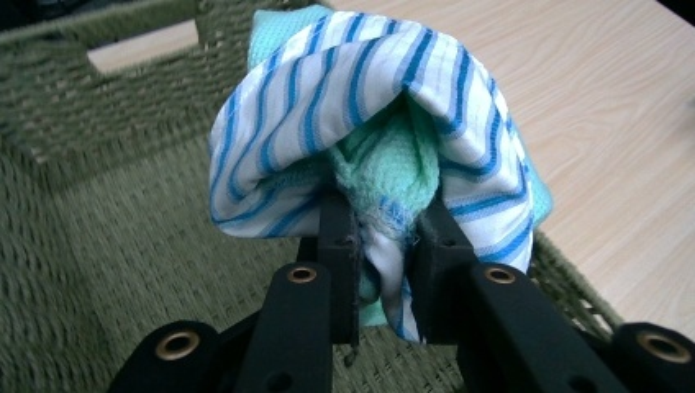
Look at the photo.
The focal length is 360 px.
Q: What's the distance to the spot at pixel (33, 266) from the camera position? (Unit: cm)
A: It's about 22.2 cm away.
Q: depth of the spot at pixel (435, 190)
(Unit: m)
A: Its depth is about 0.099 m.
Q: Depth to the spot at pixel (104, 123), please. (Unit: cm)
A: I'd estimate 30.7 cm.
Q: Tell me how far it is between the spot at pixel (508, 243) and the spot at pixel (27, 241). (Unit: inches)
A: Best guess: 11.3 in.
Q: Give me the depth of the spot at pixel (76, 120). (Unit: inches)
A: Close to 11.5 in.
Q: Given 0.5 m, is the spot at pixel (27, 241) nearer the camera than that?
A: Yes
